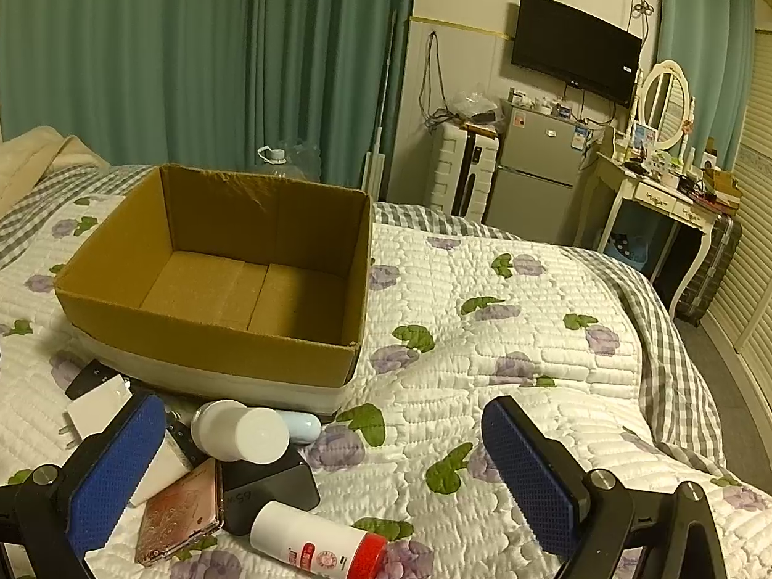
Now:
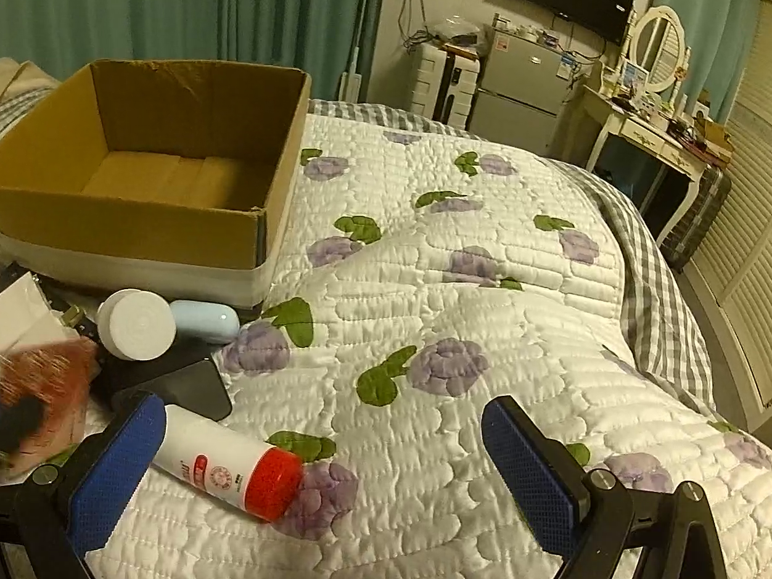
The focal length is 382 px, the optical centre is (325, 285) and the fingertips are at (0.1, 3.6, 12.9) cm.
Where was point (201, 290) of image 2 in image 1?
[290, 401]
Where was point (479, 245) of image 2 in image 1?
[519, 350]
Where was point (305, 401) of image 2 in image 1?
[382, 492]
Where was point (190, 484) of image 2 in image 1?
[293, 565]
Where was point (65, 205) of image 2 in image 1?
[165, 325]
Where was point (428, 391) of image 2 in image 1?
[486, 480]
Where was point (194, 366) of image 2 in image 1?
[294, 469]
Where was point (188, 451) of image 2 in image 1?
[296, 540]
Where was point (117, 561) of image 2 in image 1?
out of view
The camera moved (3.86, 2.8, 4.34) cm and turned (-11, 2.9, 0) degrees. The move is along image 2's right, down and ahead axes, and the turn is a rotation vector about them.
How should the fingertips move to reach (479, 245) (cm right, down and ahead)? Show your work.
In image 1: (519, 350)
Lens distortion: too large to triangulate
Depth ≈ 27.1 cm
Right of the camera ≈ 11.7 cm
Down from the camera ≈ -3.0 cm
From the fingertips = (right, down, depth) - fingertips = (11.7, -3.0, 27.1) - (0.1, 3.6, 12.9) = (11.6, -6.6, 14.2) cm
Would the fingertips close on that exact spot? no
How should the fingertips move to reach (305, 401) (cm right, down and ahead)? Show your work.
In image 1: (382, 492)
Lens distortion: too large to triangulate
Depth ≈ 21.5 cm
Right of the camera ≈ -1.1 cm
Down from the camera ≈ 6.8 cm
From the fingertips = (right, down, depth) - fingertips = (-1.1, 6.8, 21.5) - (0.1, 3.6, 12.9) = (-1.2, 3.2, 8.6) cm
Would the fingertips close on that exact spot? no
